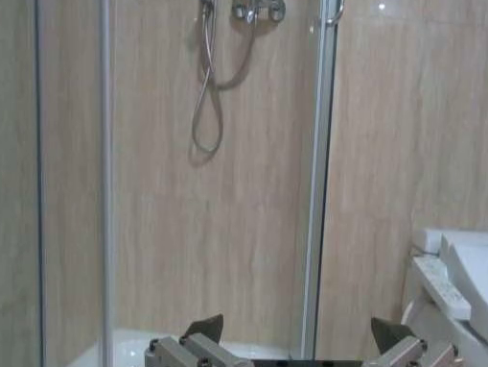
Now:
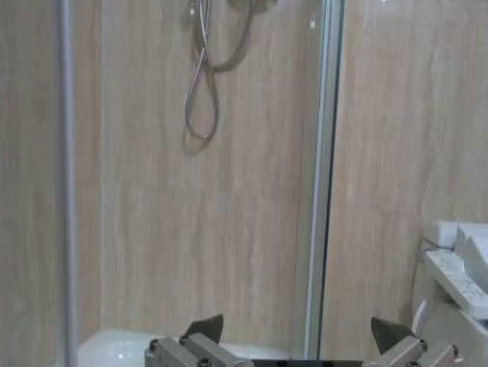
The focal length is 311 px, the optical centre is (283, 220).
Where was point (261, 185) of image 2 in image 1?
[262, 195]
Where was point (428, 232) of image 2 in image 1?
[416, 238]
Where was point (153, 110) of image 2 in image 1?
[162, 125]
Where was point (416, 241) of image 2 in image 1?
[406, 247]
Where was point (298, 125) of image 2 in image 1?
[296, 139]
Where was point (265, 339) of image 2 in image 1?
[264, 339]
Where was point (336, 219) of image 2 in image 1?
[332, 226]
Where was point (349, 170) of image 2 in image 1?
[344, 181]
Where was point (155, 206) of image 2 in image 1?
[163, 213]
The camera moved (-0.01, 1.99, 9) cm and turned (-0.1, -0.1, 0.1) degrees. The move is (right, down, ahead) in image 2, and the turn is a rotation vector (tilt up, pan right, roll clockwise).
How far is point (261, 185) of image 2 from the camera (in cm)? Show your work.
In image 1: (262, 195)
Lens distortion: small, but non-square pixels can throw off triangulation
Depth ≈ 118.4 cm
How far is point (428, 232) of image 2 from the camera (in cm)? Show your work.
In image 1: (416, 238)
Lens distortion: small
With the camera's turn undone = (416, 238) rotated by (0.1, 0.1, -0.1) degrees = (417, 237)
Shift in x = 417 − 428 = -11 px
Pixels from centre = 417 − 283 = 134 px
Depth = (focal length × move right − pixels from centre × move ahead) ÷ shift = (311 × (-0.01) − 134 × 9) ÷ (-11) = (-3.11 − 1206) ÷ (-11) = -1209.11 ÷ (-11) = 109.9 cm
